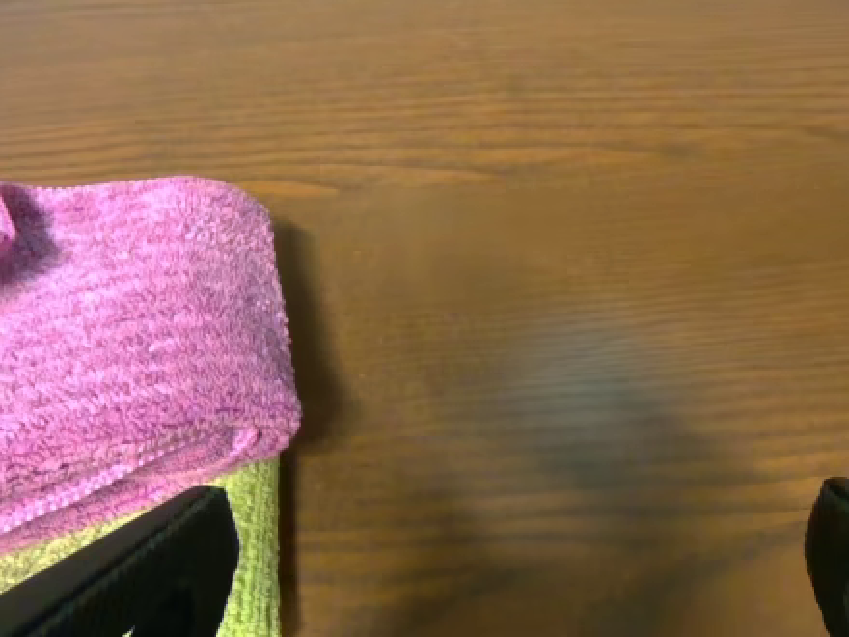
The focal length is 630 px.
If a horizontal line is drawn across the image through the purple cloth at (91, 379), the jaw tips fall below it.
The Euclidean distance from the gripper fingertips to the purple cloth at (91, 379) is 5.2 inches.
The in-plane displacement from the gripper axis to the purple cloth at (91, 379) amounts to 4.3 inches to the left and 0.8 inches down.
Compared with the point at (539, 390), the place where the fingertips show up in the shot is lower.
